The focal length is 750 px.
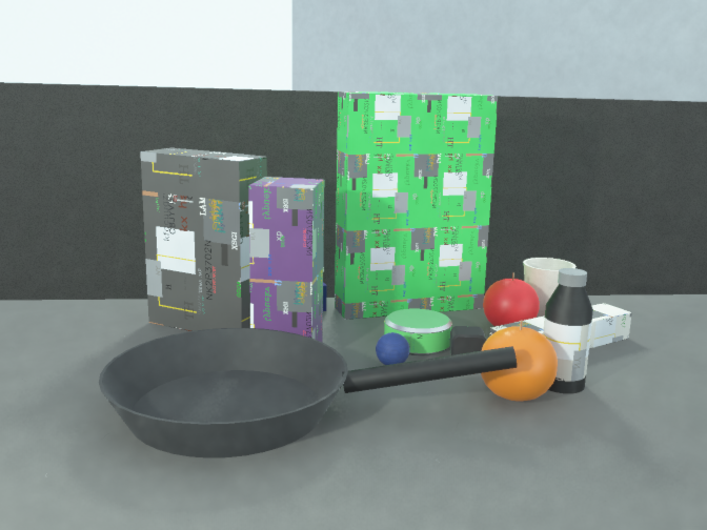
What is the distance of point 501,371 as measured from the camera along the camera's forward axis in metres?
0.765

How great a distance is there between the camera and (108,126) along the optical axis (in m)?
1.371

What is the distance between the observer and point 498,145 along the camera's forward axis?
1.446 metres

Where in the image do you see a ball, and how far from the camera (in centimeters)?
(392,348), 86.1 centimeters

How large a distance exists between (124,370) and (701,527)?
0.550m

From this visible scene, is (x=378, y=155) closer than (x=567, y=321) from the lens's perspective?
No

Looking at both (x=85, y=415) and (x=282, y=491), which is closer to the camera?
(x=282, y=491)

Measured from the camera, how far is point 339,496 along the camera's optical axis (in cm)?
61.5

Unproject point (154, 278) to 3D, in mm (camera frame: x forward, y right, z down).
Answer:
(991, -259, 17)

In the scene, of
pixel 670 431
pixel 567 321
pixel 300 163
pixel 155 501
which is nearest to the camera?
pixel 155 501

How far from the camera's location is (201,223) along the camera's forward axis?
936 millimetres

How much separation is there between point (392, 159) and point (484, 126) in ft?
0.455

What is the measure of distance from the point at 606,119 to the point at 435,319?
0.732 m

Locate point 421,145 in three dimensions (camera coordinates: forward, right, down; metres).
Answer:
(1.008, 0.091, -0.160)

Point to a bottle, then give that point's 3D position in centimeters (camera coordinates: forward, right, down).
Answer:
(569,329), at (79.8, 23.1, 6.9)

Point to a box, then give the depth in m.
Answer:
(412, 201), 1.025 m

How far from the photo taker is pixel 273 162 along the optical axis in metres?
1.415

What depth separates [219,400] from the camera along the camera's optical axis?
778 millimetres

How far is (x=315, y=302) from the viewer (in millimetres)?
873

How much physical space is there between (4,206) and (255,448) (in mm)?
940

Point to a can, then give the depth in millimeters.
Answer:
(421,330), 907 millimeters
